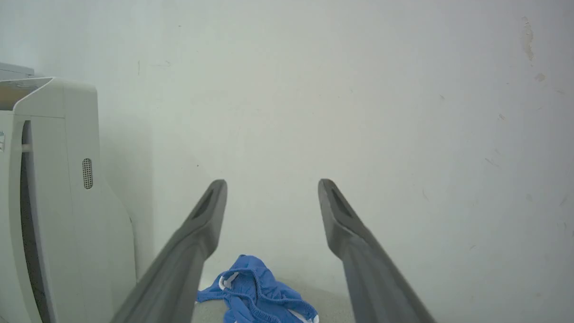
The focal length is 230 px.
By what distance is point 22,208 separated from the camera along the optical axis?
0.483m

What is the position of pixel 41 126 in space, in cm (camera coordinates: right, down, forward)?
(-53.1, -7.5, 46.9)

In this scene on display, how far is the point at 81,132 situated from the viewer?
0.554 metres

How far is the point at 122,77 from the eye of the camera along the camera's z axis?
793mm

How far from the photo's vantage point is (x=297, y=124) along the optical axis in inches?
24.46

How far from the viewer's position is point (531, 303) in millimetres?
505

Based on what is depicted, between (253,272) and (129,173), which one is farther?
(129,173)

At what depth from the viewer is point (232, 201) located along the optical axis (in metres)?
0.716

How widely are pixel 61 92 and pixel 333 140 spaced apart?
0.650 meters

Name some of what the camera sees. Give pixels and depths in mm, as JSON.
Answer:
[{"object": "tall white appliance", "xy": [49, 201], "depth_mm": 509}]

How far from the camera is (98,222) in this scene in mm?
645

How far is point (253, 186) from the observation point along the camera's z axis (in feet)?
2.252

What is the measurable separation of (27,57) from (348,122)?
1476 millimetres

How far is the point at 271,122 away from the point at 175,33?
1.397ft

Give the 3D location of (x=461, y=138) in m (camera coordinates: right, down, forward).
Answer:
(0.377, -0.050, 0.511)

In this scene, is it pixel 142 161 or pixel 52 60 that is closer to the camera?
pixel 142 161

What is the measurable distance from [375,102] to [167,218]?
75.4cm

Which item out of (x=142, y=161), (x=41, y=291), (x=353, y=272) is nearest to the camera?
(x=353, y=272)
